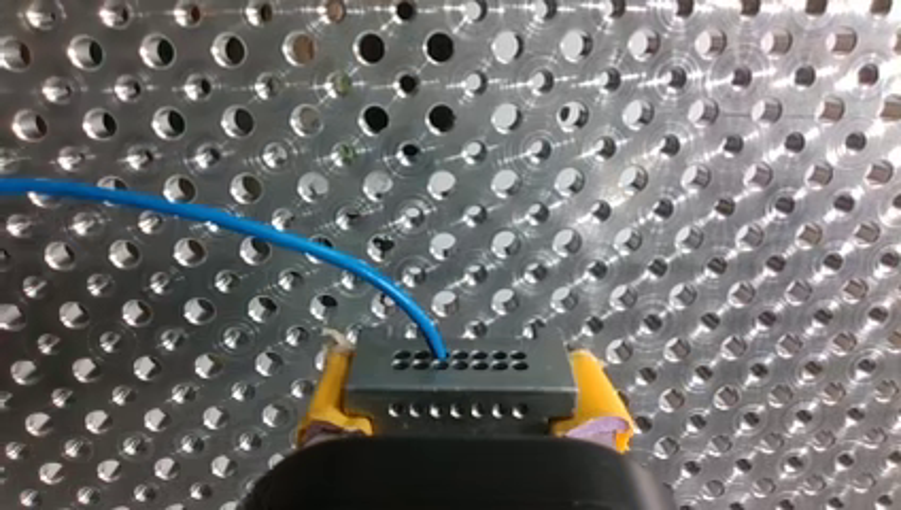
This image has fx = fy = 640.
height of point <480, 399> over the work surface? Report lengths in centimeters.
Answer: 9.8 cm
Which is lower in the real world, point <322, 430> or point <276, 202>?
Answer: point <276, 202>
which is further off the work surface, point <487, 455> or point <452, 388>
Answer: point <487, 455>
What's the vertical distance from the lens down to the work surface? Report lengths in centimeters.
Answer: 19.7 cm
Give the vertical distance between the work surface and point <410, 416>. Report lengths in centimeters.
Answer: 9.6 cm
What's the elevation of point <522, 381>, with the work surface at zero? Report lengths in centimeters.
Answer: 9.7 cm
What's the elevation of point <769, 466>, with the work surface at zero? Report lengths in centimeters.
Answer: 0.0 cm
